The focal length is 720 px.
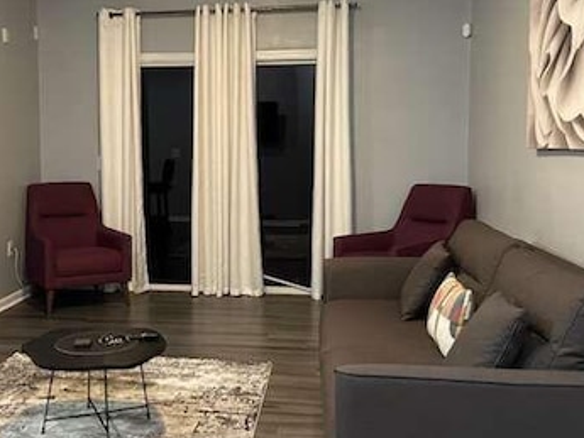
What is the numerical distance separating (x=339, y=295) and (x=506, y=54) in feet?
5.95

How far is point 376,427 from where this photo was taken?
6.70 ft

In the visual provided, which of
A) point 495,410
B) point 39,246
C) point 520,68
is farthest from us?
point 39,246

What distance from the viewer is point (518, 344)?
2380 millimetres

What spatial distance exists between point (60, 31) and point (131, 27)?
2.19 ft

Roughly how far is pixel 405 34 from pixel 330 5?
66 cm

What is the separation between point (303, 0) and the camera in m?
5.92

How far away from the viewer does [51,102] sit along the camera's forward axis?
6133 mm

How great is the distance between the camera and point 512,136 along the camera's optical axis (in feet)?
14.6

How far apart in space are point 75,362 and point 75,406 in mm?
681

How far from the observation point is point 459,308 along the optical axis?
3.12 metres

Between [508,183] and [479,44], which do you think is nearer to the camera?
[508,183]

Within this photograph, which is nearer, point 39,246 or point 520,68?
point 520,68

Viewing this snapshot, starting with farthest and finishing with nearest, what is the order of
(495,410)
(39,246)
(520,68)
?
(39,246), (520,68), (495,410)

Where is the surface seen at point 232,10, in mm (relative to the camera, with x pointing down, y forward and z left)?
(-1721, 5886, 492)

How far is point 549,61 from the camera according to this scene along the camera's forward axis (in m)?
3.37

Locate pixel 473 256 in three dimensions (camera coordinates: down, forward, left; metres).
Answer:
(0.18, 3.69, -0.88)

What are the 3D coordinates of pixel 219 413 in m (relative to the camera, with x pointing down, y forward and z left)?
(0.90, 3.39, 0.34)

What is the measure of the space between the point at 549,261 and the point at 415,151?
124 inches

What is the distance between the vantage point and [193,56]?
19.8 ft

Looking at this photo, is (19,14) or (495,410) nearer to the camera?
(495,410)

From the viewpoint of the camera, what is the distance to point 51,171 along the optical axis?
6206mm

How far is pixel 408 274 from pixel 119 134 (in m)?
3.04
